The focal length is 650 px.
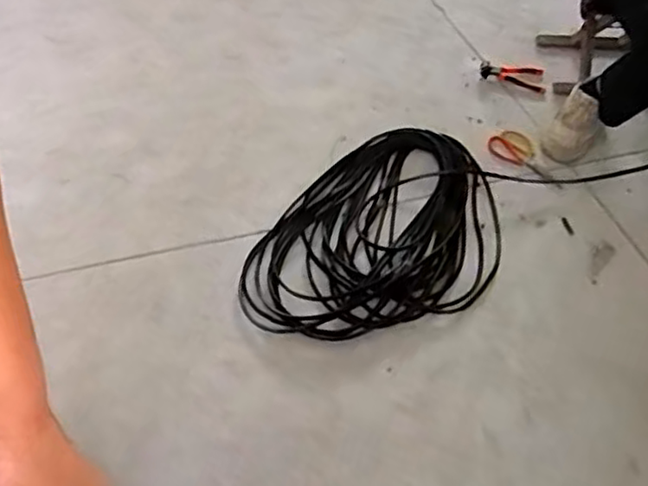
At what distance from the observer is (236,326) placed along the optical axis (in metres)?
1.313

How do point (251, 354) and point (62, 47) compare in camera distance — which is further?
point (62, 47)

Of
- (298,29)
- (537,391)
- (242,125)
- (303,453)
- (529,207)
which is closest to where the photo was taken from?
(303,453)

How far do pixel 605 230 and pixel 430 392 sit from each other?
52.9 centimetres

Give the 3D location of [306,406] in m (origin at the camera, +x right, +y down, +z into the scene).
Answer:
(-0.040, 0.286, 1.242)

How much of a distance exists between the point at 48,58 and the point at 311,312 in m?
1.087

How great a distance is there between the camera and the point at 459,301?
137.6 centimetres

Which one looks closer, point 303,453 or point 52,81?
point 303,453

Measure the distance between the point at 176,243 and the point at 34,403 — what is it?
3.569 feet

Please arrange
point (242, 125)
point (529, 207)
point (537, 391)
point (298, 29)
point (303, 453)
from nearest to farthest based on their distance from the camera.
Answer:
point (303, 453)
point (537, 391)
point (529, 207)
point (242, 125)
point (298, 29)

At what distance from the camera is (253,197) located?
1520 millimetres

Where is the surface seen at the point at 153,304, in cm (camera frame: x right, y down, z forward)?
(-35.3, 12.3, 133.4)

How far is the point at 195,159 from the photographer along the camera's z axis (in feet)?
5.220

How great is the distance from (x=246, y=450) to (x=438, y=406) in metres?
0.343

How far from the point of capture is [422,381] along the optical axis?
1272 millimetres

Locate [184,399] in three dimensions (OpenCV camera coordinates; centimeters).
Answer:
(-26.3, 28.2, 123.7)

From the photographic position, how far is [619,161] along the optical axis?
1565 mm

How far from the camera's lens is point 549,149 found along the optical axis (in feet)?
5.247

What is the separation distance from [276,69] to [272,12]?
0.290m

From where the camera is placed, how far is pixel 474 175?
151.6 centimetres

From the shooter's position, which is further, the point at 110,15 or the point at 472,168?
the point at 110,15

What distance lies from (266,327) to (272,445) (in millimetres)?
216

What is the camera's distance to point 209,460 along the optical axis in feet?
3.879
